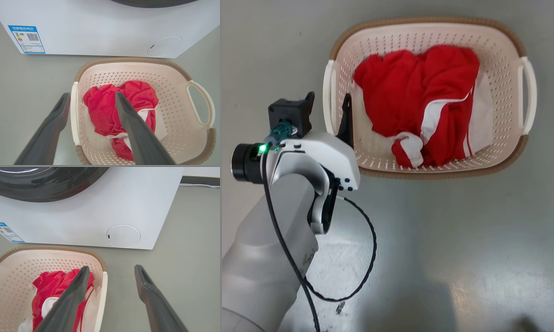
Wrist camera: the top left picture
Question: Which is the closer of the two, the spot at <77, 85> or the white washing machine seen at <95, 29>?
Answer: Looks like the spot at <77, 85>.

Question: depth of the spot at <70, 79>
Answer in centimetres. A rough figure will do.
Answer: The camera is 37cm from the spot at <70, 79>.

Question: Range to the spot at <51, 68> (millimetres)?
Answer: About 368mm from the camera.

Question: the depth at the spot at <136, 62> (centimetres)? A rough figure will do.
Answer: It's 30cm away.

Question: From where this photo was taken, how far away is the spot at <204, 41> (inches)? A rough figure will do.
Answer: Maybe 25in.

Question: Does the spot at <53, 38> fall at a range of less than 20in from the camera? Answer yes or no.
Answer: Yes

